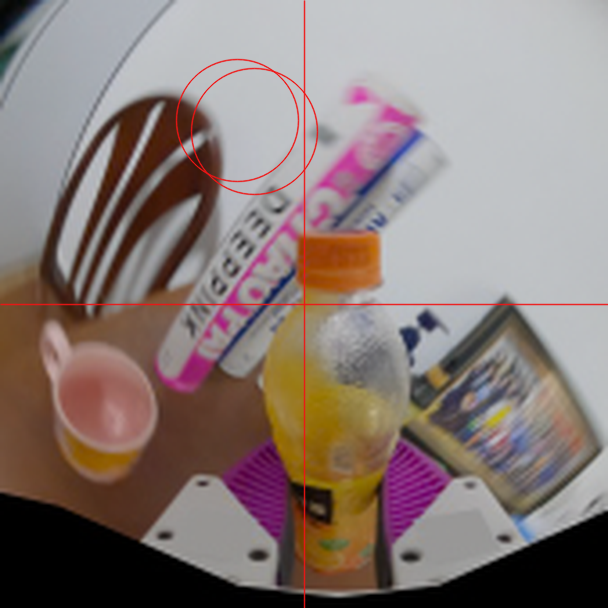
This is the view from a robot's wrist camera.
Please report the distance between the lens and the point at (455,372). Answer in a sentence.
In camera coordinates, the point at (455,372) has a depth of 22.1 inches.
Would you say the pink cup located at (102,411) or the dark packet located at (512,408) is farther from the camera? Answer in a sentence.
From the camera's viewpoint, the farther of the pink cup located at (102,411) and the dark packet located at (512,408) is the dark packet.
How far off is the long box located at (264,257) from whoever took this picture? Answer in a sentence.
Relative to the camera, the long box located at (264,257) sits at a depth of 10.5 inches.
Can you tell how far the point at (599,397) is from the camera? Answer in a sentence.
Along the camera's viewing axis, the point at (599,397) is 20.1 inches out.
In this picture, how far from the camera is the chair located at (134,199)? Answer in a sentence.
Along the camera's viewing axis, the chair located at (134,199) is 22.4 inches out.
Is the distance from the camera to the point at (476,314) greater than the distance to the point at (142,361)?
yes
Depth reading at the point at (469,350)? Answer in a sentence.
By my estimate, the point at (469,350) is 21.5 inches from the camera.
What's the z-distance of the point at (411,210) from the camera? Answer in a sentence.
The image puts the point at (411,210) at a depth of 22.0 inches.
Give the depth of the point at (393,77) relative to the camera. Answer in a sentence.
The estimated depth of the point at (393,77) from the camera is 19.0 inches.
